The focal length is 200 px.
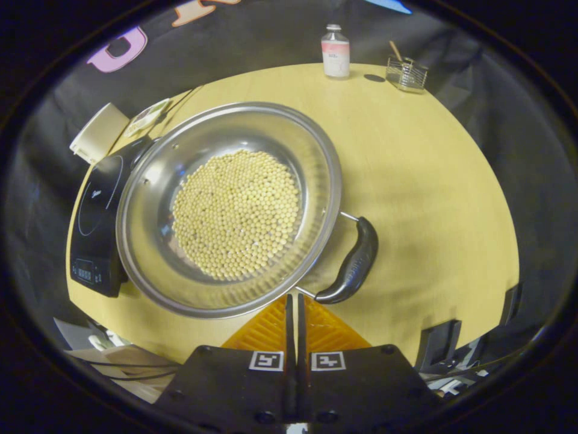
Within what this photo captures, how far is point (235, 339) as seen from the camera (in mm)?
80

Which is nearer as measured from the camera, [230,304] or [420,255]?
[230,304]

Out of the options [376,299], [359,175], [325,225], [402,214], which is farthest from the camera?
[359,175]

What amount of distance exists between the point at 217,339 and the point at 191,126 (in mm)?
322

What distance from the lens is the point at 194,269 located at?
212mm

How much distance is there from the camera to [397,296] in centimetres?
17.2

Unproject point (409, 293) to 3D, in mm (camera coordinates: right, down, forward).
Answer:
(135, 97, 170)

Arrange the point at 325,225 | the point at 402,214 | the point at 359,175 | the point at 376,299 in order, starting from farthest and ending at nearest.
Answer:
the point at 359,175 → the point at 402,214 → the point at 376,299 → the point at 325,225

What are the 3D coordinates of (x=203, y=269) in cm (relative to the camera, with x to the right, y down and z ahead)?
(-10.5, 7.1, 21.2)

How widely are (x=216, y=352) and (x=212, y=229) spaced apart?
0.625 feet

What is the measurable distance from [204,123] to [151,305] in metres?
0.315

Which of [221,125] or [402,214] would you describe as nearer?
[402,214]

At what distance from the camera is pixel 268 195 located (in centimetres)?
23.8

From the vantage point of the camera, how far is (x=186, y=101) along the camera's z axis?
399mm

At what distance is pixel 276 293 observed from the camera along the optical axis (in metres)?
0.141

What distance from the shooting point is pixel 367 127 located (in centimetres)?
26.1

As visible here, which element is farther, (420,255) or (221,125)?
(221,125)

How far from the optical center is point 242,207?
23.7 centimetres

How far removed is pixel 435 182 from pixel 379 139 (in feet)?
0.366

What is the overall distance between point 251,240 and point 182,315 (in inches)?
4.84

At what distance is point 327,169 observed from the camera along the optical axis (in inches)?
6.71

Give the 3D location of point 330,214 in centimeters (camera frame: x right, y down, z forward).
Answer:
(3.3, -0.2, 15.1)

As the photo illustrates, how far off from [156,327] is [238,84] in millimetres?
621
